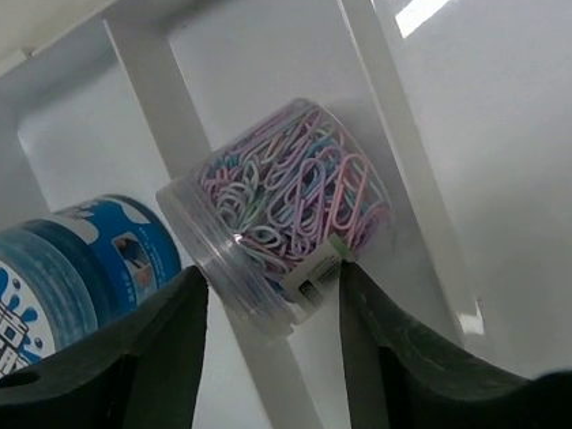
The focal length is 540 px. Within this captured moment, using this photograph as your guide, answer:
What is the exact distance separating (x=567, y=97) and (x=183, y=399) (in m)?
0.14

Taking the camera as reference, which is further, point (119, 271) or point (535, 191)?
point (119, 271)

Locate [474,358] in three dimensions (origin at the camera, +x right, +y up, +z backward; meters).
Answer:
(0.029, -0.022, -0.082)

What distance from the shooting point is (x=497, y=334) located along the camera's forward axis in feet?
0.61

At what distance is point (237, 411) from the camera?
247 millimetres

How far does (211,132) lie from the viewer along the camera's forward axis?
0.699 feet

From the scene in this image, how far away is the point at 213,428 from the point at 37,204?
0.14 meters

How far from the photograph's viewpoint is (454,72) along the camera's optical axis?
169mm

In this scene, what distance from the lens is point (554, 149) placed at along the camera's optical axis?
0.535ft

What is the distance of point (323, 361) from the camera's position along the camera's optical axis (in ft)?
0.72

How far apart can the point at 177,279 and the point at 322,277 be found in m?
0.04

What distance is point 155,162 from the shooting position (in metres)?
0.23

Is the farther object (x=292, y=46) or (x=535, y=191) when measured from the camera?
(x=292, y=46)

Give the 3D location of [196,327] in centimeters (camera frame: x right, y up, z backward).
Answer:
(-2.1, -2.6, -12.5)

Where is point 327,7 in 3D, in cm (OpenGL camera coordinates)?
(1.4, 7.0, -18.1)

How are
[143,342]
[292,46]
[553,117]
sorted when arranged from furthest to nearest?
[292,46] > [553,117] > [143,342]

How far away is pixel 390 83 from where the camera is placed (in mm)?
166

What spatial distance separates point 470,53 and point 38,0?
0.623ft

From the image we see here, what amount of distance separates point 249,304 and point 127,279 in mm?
85

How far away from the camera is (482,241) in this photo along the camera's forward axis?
0.18 metres

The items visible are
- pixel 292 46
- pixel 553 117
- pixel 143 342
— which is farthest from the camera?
pixel 292 46

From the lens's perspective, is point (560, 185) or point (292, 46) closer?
point (560, 185)

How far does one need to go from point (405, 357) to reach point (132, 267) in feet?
0.49
